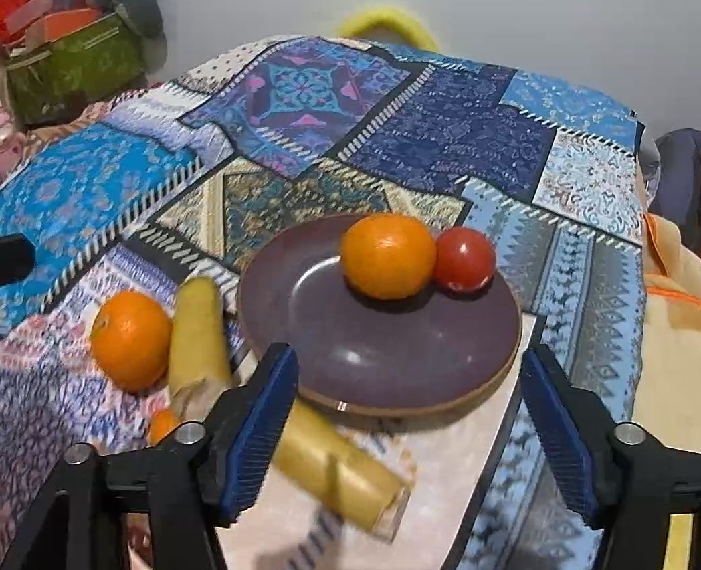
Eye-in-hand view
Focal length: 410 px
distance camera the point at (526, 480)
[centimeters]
20.4 centimeters

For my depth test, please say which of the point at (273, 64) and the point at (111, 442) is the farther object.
the point at (273, 64)

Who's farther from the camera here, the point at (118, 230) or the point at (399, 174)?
the point at (399, 174)

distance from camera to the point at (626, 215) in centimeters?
35.1 centimeters

